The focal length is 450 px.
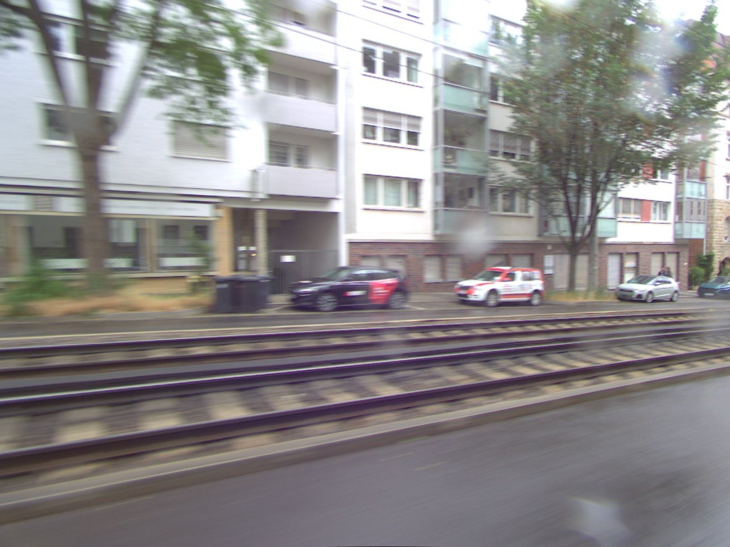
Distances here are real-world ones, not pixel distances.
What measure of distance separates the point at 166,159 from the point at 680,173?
3379cm

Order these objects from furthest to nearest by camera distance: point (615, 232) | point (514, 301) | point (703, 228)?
1. point (703, 228)
2. point (615, 232)
3. point (514, 301)

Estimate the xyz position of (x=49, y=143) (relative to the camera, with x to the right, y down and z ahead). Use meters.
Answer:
(-9.88, -3.93, 14.61)

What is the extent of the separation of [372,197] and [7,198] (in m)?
13.2

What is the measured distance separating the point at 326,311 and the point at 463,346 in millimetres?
7025

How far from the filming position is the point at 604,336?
9290mm

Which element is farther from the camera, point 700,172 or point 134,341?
point 700,172

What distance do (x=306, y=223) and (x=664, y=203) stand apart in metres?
27.1

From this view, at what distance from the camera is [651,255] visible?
104 ft

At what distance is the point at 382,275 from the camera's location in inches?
615

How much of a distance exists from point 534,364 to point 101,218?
1118 cm

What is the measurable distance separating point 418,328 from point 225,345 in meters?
4.44

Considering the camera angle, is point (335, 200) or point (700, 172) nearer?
point (335, 200)

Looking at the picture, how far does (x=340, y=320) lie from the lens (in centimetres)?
1052

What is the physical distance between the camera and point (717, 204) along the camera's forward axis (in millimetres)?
35513

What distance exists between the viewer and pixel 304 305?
49.5ft

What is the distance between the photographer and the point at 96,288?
478 inches

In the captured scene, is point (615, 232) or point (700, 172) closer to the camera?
point (615, 232)

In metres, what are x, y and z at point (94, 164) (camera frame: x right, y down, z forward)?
(-6.76, -2.62, 11.57)

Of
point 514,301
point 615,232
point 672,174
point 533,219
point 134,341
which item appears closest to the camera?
point 134,341

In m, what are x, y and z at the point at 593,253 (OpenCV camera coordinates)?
(12.34, -1.03, 23.68)

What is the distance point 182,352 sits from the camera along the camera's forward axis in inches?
262

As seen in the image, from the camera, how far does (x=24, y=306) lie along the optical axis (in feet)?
35.9
